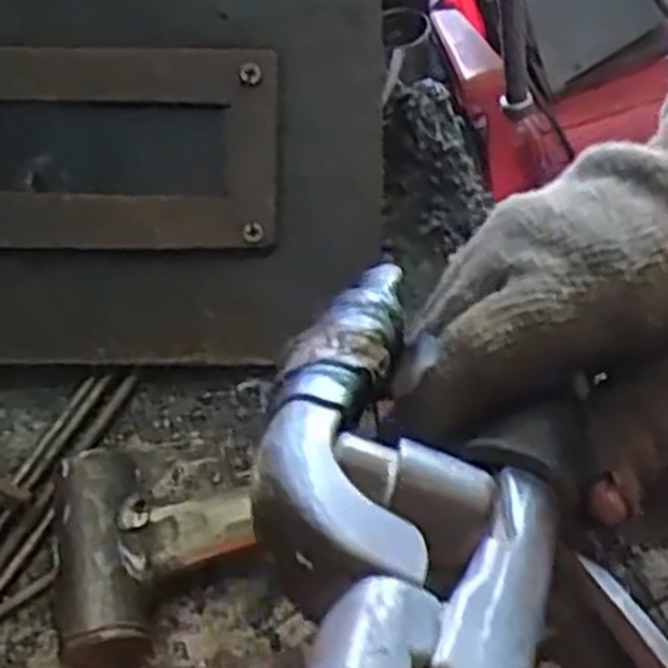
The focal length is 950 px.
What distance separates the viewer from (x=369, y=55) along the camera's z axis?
38.4 cm

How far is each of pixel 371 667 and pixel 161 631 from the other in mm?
178

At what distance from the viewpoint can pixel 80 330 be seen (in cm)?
37.7

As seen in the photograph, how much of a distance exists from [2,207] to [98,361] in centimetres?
7.1

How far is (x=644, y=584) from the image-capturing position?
1.059 feet

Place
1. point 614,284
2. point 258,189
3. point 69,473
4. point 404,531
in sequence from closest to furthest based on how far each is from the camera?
point 404,531, point 614,284, point 69,473, point 258,189

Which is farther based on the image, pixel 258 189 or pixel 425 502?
pixel 258 189

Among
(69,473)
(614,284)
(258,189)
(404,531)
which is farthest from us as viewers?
(258,189)

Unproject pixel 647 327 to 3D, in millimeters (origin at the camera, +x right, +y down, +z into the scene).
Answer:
(83, -2, 253)

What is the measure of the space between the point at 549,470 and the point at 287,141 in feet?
0.63

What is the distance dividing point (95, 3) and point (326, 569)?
0.904 ft

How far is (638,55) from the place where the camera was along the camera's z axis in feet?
4.55

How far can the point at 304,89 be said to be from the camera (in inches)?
14.91

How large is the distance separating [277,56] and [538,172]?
1032 mm

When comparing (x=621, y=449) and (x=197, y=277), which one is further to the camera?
(x=197, y=277)

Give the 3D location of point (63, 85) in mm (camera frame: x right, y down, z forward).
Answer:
(-107, -98, 380)

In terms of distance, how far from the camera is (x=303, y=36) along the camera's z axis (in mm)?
380

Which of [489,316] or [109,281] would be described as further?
[109,281]

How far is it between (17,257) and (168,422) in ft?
0.29

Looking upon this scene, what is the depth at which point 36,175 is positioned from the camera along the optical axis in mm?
378

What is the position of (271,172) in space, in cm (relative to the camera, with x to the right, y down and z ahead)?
(-2.4, -6.3, 37.5)

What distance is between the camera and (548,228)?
0.872ft

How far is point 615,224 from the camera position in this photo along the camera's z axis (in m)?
0.26
